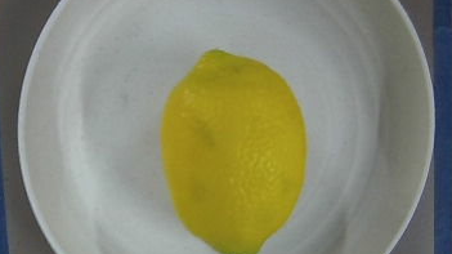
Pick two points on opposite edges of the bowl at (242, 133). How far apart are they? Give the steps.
Physical size ≈ 19.6 cm
Edge pixels: (42, 33), (410, 218)
Size in pixels = √((410 − 42)² + (218 − 33)²) = 412 px
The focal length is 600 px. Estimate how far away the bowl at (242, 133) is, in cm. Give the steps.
Distance from the camera = focal length × physical size ÷ size in pixels = 600 × 19.6 ÷ 412 = 28.5 cm
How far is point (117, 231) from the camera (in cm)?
30.7
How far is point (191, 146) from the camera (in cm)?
24.9
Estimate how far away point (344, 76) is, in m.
0.301
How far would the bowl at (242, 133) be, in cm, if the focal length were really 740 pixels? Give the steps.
Distance from the camera = focal length × physical size ÷ size in pixels = 740 × 19.6 ÷ 412 = 35.2 cm
